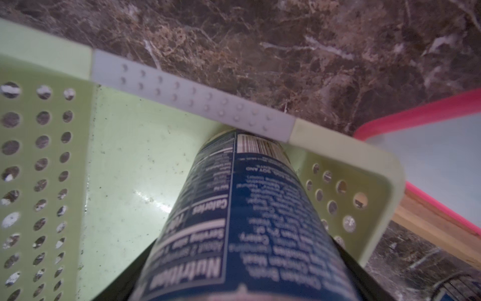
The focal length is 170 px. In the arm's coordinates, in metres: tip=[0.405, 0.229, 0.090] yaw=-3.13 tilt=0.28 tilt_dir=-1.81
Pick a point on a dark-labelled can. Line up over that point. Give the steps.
Dark-labelled can: at (228, 250)
Where the gripper would land: (234, 191)
Error right in the image ≈ -0.007 m
Error up in the image ≈ 0.034 m, ignoring height (the point only appears below the landing spot because of the viewpoint)
Image right, in the arm's axes = (cos(yaw), sin(yaw)) = (cos(-3.13), sin(-3.13)) = (-1.000, -0.012)
Image up, in the arm's axes = (-sin(yaw), cos(yaw)) = (0.012, -1.000)
Move = error right · image right + error up · image up = -0.007 · (-1.000, -0.012) + 0.034 · (0.012, -1.000) = (0.007, -0.034) m
Goal = tip + move = (0.405, 0.229) + (0.007, -0.034) = (0.412, 0.195) m
Distance to move = √(0.007² + (-0.034)²) = 0.035 m
Lined up to begin with (within 0.02 m)? 0.035 ≥ 0.02, so no
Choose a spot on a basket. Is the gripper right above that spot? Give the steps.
Basket: at (99, 148)
Where the gripper would land: (234, 191)
Error right in the image ≈ -0.119 m
Error up in the image ≈ 0.040 m
Image right, in the arm's axes = (cos(yaw), sin(yaw)) = (cos(-3.13), sin(-3.13)) = (-1.000, -0.012)
Image up, in the arm's axes = (-sin(yaw), cos(yaw)) = (0.012, -1.000)
Move = error right · image right + error up · image up = -0.119 · (-1.000, -0.012) + 0.040 · (0.012, -1.000) = (0.119, -0.039) m
Goal = tip + move = (0.405, 0.229) + (0.119, -0.039) = (0.524, 0.190) m
Distance to move = √(0.119² + (-0.039)²) = 0.125 m
Lined up (within 0.02 m)? 0.125 ≥ 0.02, so no
